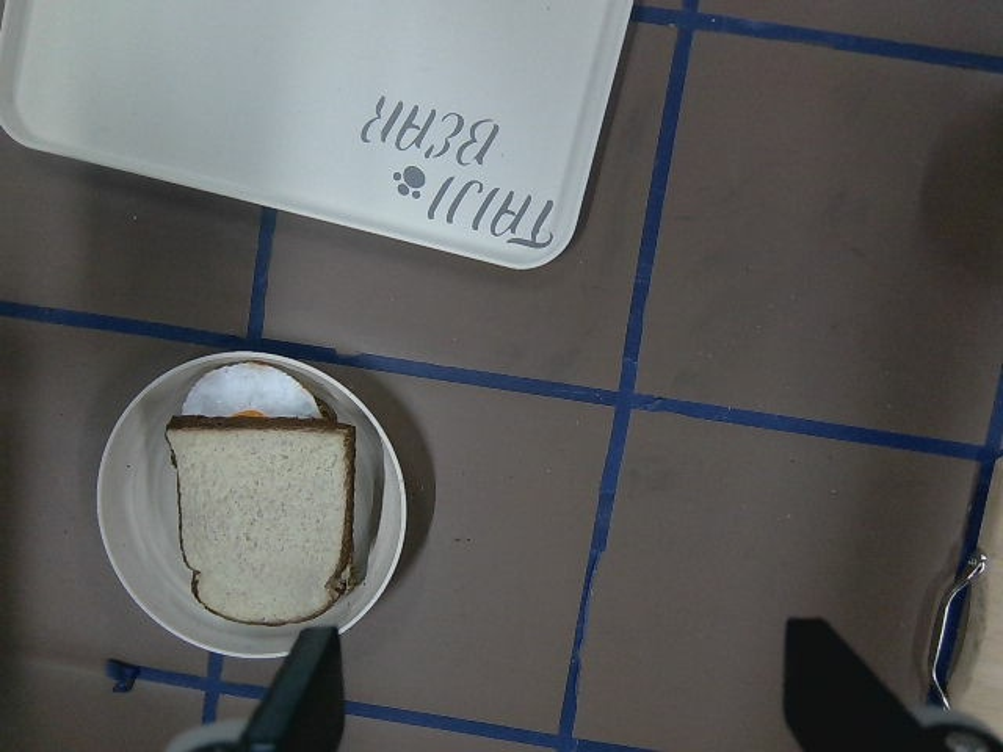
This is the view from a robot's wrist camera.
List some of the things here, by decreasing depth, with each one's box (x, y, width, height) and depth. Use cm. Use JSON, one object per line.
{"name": "white bowl", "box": [97, 351, 309, 307], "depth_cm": 48.9}
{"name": "metal handle", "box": [929, 550, 58, 160], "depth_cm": 46.6}
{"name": "fried egg", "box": [182, 362, 139, 56], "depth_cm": 46.2}
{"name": "white tray", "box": [0, 0, 632, 268], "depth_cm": 45.9}
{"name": "bread slice", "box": [166, 415, 188, 210], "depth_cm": 45.2}

